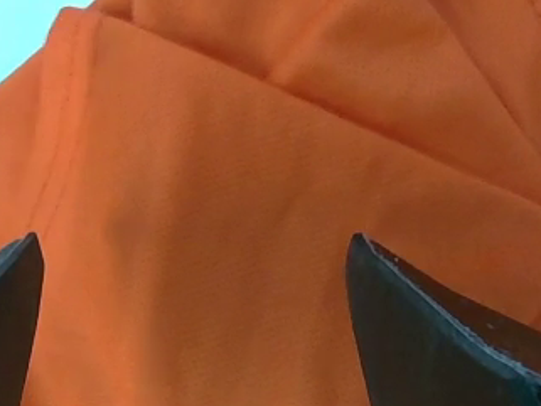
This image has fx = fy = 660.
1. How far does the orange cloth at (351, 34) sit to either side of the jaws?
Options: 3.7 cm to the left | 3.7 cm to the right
3.7 cm to the right
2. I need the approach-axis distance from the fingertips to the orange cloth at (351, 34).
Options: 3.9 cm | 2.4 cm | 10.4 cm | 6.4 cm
3.9 cm
